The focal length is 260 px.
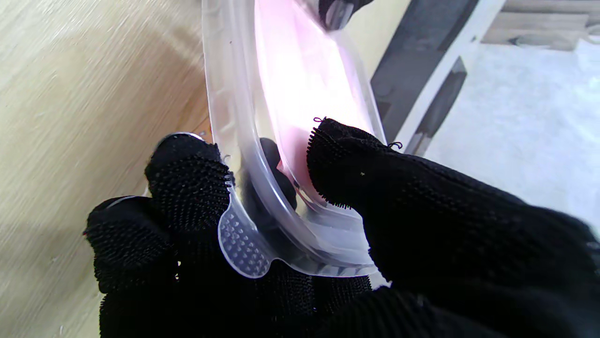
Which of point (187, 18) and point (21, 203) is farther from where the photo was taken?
point (187, 18)

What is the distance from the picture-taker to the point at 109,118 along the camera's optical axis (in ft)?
0.559

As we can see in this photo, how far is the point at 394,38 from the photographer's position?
24.95 inches

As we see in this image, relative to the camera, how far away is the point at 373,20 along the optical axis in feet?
1.580

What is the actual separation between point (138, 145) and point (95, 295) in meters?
0.129

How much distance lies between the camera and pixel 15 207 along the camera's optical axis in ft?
0.477

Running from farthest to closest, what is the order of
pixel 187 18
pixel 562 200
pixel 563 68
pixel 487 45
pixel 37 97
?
pixel 487 45, pixel 563 68, pixel 562 200, pixel 187 18, pixel 37 97

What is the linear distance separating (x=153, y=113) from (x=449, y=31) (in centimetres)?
67.8

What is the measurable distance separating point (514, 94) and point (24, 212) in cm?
69.8

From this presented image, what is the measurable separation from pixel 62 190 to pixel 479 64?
707 millimetres

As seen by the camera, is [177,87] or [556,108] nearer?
[177,87]

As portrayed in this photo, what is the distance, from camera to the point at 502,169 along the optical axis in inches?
17.35

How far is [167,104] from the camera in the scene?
20.1 centimetres

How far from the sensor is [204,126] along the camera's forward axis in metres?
0.237

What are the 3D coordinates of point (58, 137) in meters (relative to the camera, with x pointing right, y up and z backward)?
(-0.139, 0.020, -0.151)

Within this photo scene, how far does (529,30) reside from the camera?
0.538 meters

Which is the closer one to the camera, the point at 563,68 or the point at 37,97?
the point at 37,97

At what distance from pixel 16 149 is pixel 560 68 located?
2.508ft

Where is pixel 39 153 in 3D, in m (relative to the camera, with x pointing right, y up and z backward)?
(-0.146, 0.010, -0.146)

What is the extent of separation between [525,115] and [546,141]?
0.058 meters

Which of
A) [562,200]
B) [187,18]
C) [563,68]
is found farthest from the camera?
[563,68]

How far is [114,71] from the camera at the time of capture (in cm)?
16.3

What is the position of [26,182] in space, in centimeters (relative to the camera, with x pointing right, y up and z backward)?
(-15.4, -0.7, -14.6)
